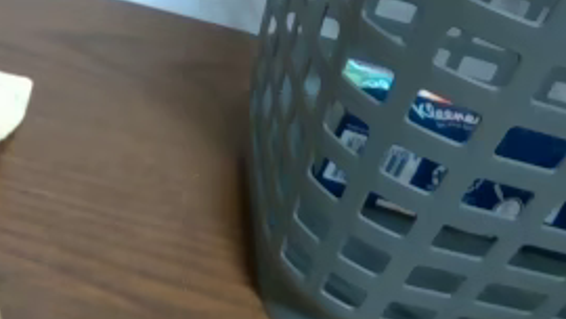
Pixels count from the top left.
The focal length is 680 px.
Question: From where the camera stands, is the surface at (x=405, y=93) or the surface at (x=181, y=74) closer?
[A] the surface at (x=181, y=74) [B] the surface at (x=405, y=93)
Answer: B

Question: Measure how far the surface at (x=292, y=303) and the surface at (x=491, y=231) are from each other.
[A] 20.1cm [B] 9.9cm
Answer: B

Question: Camera-to-surface at (x=367, y=284) range?
[A] 27.9cm [B] 49.9cm
Answer: A

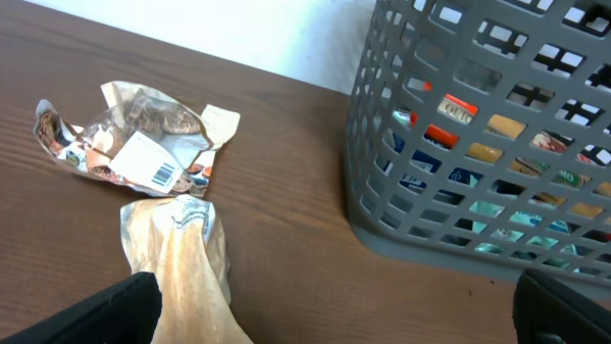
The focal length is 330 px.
Question: From where the camera stands, is the surface at (x=474, y=143) or the surface at (x=224, y=211) closer?
[A] the surface at (x=224, y=211) [B] the surface at (x=474, y=143)
Answer: B

Question: Measure how far the surface at (x=474, y=143) and the surface at (x=568, y=128) are from each other.
[A] 2.6cm [B] 5.4cm [C] 11.1cm
Answer: B

Question: Camera-to-surface at (x=478, y=138) range?
[A] 7.7cm [B] 12.7cm [C] 4.7cm [D] 21.0cm
Answer: D

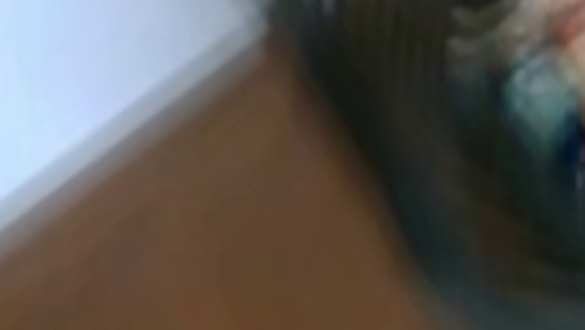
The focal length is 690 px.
Question: From where the camera stands, is the surface at (x=571, y=324) or the surface at (x=213, y=122) closer?
[A] the surface at (x=213, y=122) [B] the surface at (x=571, y=324)
Answer: B

Question: Measure how far the surface at (x=571, y=324) and the surface at (x=545, y=256) are from each other.
[A] 4.8cm [B] 1.9cm [C] 3.0cm [D] 7.6cm
Answer: A

Question: Camera-to-surface at (x=371, y=252) range?
[A] 30.5cm [B] 17.0cm [C] 54.8cm
Answer: C

